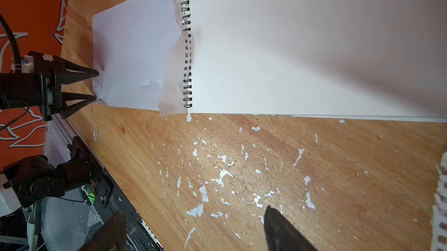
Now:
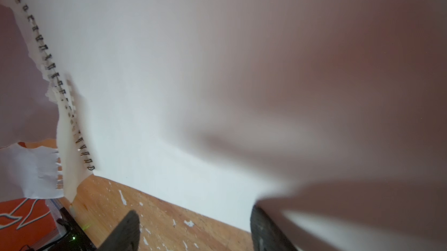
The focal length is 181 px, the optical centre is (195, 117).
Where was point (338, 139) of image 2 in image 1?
[380, 69]
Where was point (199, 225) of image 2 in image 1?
[264, 129]
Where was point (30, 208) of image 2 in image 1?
[29, 133]
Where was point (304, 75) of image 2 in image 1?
[374, 38]
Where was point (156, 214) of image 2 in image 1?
[224, 125]
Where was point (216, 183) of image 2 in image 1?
[295, 96]
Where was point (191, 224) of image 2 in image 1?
[258, 128]
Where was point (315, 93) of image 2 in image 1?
[376, 47]
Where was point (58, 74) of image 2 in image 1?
[187, 10]
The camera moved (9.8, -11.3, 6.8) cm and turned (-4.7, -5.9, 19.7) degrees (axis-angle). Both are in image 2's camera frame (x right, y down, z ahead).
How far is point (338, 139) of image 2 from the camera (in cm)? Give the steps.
In image 1: (380, 69)
Lens distortion: small
Corrected for the turn = (380, 69) rotated by (4.7, 5.9, -19.7) degrees = (396, -28)
Parallax in y = -28 − 139 = -167 px
Pixels from centre = -28 − 117 = -145 px
Depth = (focal length × move down − pixels from centre × move ahead) / parallax = (181 × (-11.3) − (-145) × 6.8) / (-167) = (-2045.3 − (-986)) / (-167) = -1059.3 / (-167) = 6.3 cm
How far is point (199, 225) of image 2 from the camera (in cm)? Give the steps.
In image 1: (264, 129)
Lens distortion: small, but non-square pixels can throw off triangulation
Depth ≈ 13.7 cm
